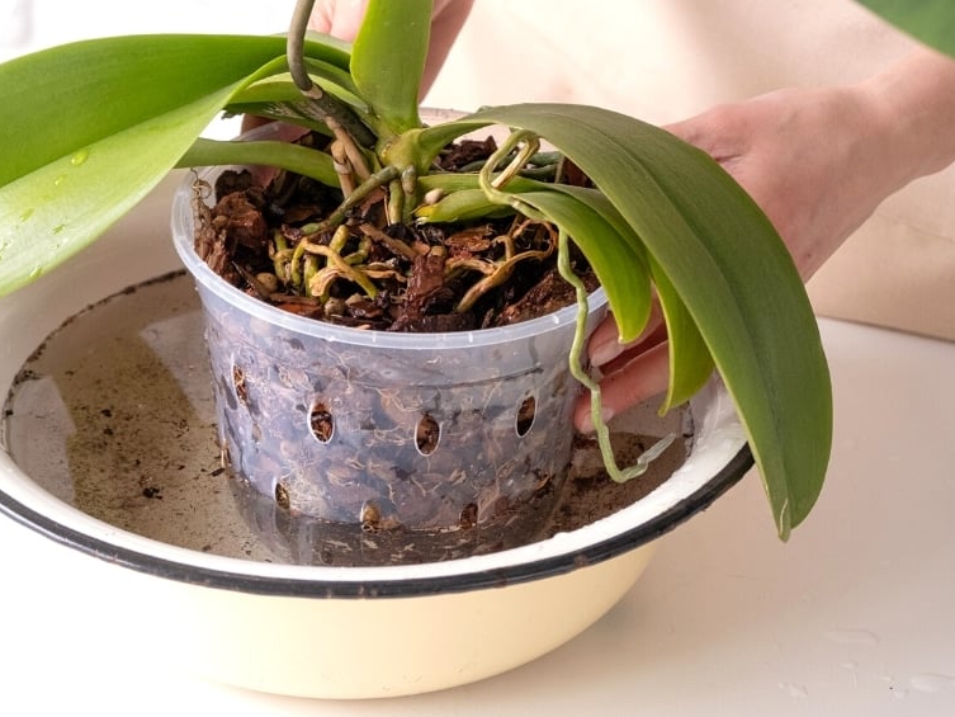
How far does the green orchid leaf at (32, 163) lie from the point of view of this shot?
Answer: 30.9 inches
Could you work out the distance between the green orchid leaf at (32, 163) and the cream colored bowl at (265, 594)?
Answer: 6.9 inches
